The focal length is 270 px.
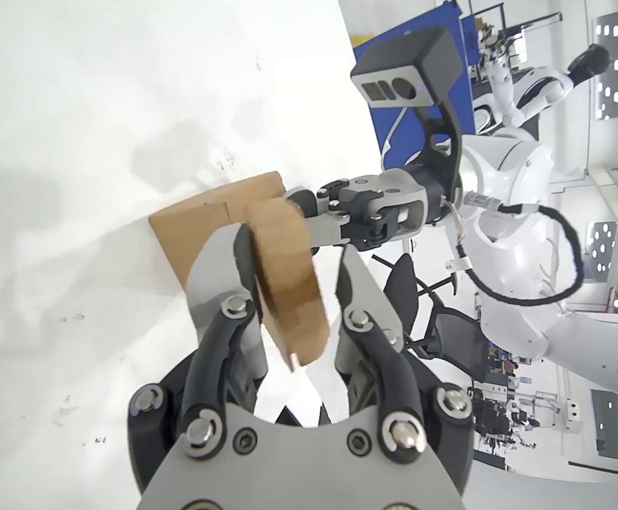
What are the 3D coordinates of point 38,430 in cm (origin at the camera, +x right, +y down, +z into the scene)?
(-17.2, 11.2, 15.0)

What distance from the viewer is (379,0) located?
2.63m

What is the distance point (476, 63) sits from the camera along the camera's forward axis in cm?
224.3

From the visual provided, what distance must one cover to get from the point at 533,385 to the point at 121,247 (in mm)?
7869

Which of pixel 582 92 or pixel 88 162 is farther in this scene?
pixel 582 92

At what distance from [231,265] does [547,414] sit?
25.264ft

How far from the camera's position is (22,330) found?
14.8cm

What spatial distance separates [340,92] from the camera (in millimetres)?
473

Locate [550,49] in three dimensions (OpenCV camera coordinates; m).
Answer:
(3.944, -3.341, 4.059)

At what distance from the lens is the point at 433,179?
0.23m

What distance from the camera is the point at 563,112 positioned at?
4.53 meters

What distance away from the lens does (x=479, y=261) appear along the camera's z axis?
1.013ft

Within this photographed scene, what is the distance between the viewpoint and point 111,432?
0.18m

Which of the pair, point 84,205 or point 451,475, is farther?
point 84,205

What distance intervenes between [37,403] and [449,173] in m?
0.34

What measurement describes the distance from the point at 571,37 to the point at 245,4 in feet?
21.20

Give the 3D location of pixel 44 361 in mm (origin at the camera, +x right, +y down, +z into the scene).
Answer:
(-169, 68, 156)

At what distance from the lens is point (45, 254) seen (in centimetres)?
15.9

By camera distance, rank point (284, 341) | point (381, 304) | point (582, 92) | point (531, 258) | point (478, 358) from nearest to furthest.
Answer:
point (381, 304) → point (284, 341) → point (531, 258) → point (478, 358) → point (582, 92)

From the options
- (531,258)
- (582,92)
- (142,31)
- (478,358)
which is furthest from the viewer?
(582,92)

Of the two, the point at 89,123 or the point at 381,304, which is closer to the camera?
the point at 381,304

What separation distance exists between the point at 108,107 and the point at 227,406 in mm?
233

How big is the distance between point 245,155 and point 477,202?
0.765 feet
